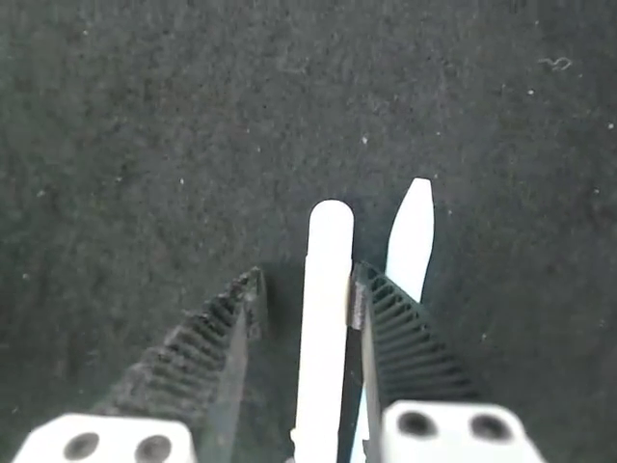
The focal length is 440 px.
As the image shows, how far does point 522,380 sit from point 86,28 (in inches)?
6.13

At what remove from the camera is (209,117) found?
0.382 feet

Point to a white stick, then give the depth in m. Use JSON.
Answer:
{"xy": [326, 289], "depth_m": 0.123}

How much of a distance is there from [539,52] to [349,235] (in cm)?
7.0

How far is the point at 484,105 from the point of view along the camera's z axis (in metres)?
0.117

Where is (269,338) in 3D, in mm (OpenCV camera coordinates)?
(-10, 32, 127)

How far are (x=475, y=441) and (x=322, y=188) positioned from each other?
70mm

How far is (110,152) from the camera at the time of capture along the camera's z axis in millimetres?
117

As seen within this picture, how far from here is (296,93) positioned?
0.116 m

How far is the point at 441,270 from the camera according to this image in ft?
0.408

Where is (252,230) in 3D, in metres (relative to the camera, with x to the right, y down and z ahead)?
(-0.014, 0.001, 0.121)

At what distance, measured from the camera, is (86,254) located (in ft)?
0.399

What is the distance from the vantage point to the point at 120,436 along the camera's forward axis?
0.074 m

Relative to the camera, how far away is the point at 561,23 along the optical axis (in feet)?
0.377

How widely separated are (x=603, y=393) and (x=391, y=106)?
0.107 meters
